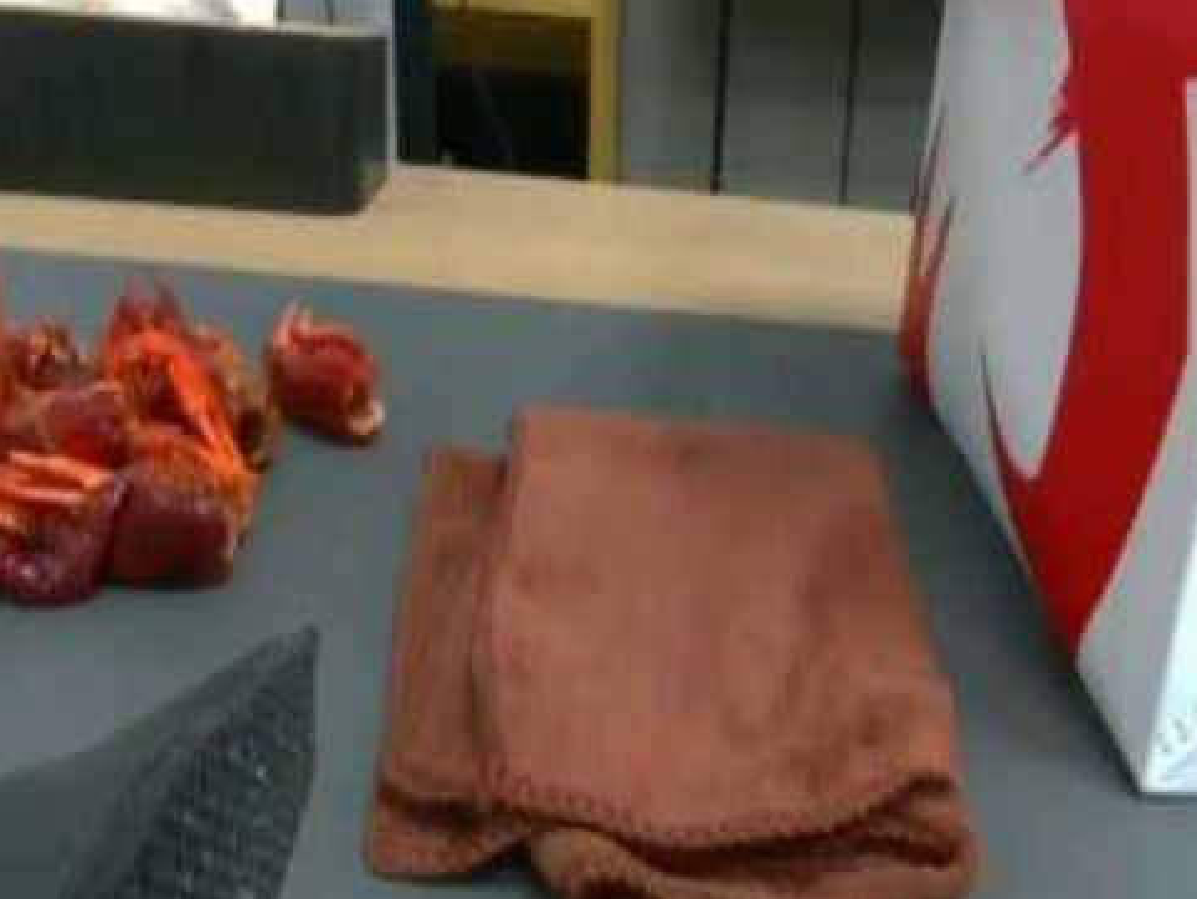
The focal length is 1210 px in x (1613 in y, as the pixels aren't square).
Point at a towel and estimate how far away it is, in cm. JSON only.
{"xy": [664, 684], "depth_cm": 32.5}
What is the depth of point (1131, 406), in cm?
34.7
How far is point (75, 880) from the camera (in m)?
0.081
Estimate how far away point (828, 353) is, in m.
0.639
